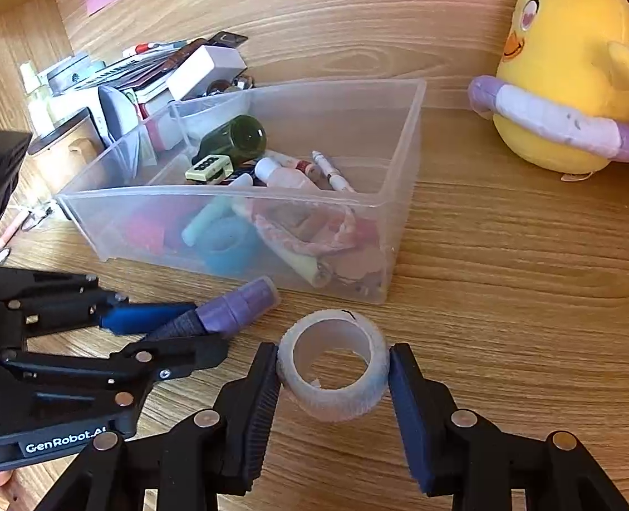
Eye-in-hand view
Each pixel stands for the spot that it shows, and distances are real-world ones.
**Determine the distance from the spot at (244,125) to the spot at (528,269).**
24.6 cm

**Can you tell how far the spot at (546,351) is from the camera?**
13.8 cm

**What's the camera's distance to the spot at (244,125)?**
27.9 cm

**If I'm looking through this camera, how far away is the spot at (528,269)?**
17.7 cm

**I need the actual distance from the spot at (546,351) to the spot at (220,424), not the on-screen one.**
15.3 cm

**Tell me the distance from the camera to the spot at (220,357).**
16.8 cm

